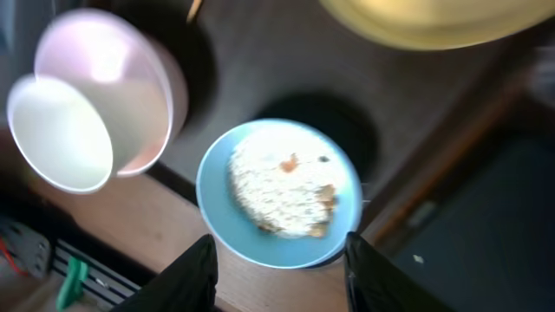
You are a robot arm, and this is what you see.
**Hey, is the yellow plate at x=409, y=24 within 10 centimeters of your fingertips right now?**
no

**How far is the light blue bowl at x=274, y=251 from where the fingertips are (cm)?**
15.1 centimeters

